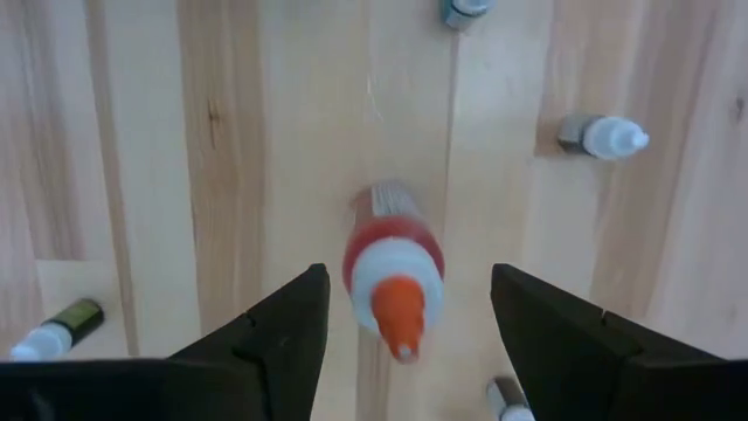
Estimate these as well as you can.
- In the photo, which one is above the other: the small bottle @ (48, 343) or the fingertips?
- The fingertips.
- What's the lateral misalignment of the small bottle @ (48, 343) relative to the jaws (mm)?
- Left 169 mm.
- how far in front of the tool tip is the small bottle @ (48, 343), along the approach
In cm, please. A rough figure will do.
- 5 cm.
